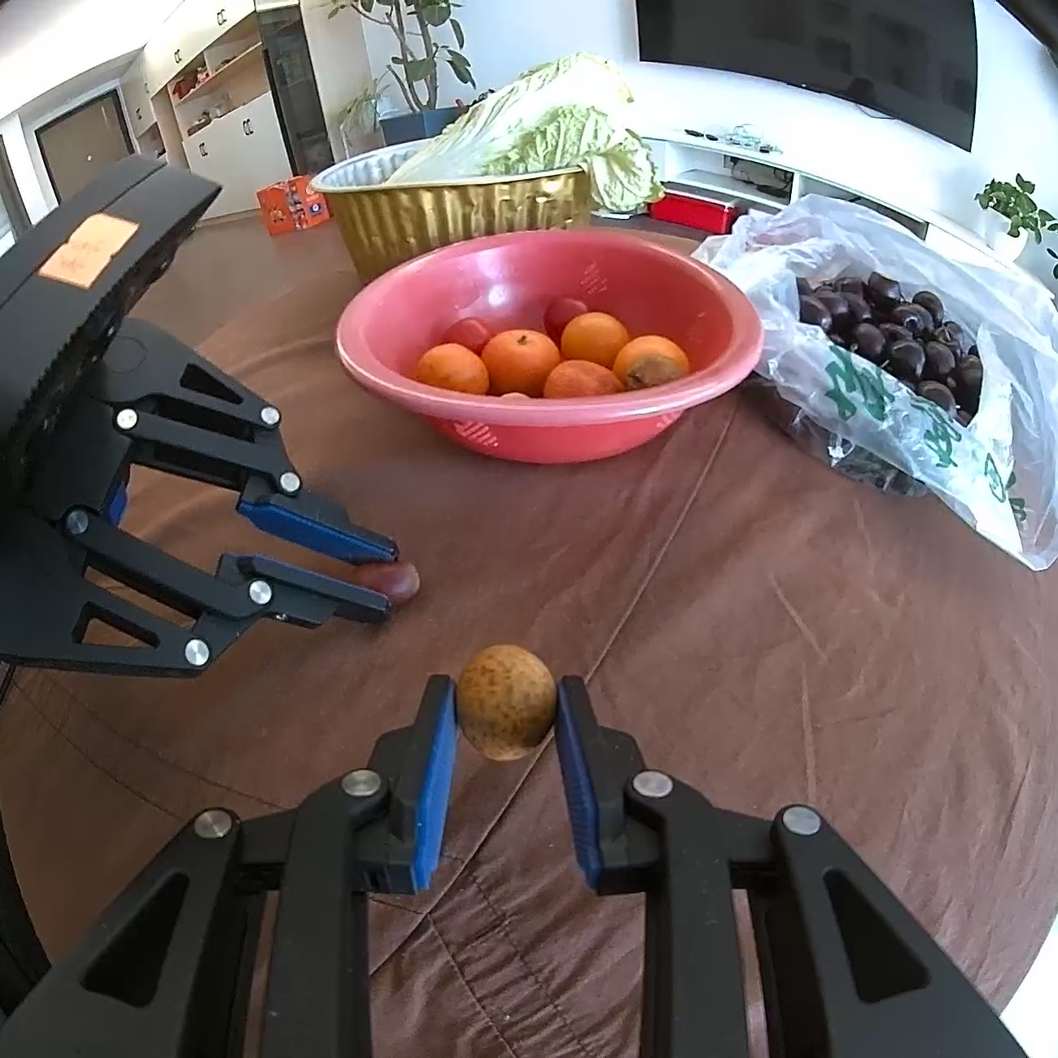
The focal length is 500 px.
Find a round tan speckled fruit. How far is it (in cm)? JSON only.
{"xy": [506, 713], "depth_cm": 10.6}
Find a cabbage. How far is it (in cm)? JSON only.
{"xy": [552, 136], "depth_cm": 22.2}
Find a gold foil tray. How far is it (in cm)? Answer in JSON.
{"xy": [456, 211], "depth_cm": 26.3}
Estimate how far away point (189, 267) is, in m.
2.32
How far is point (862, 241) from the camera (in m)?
0.21
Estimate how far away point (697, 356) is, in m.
0.22
